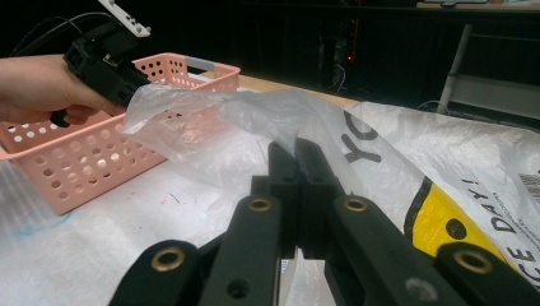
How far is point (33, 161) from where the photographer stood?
0.824 ft

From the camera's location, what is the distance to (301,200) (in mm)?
84

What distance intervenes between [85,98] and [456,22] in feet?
3.312

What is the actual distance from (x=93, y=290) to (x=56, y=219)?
11.3cm

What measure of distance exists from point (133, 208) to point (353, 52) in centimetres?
184.0

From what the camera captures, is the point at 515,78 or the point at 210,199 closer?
the point at 210,199

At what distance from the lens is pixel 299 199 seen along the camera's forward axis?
0.277ft

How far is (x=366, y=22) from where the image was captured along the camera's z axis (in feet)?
5.565

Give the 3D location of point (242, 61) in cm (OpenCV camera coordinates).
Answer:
(-14.8, -51.4, 154.7)

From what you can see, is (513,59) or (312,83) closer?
(513,59)

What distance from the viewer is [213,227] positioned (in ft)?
0.871

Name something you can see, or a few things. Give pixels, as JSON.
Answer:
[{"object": "clear plastic bag", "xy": [255, 115]}]

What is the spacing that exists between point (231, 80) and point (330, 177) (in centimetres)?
34.0

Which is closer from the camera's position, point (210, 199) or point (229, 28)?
point (210, 199)

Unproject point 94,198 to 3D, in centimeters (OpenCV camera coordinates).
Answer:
(-19.8, 5.0, 31.2)

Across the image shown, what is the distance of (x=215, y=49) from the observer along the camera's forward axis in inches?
58.49

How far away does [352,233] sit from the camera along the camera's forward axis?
6.2cm

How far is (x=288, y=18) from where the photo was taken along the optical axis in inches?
56.62
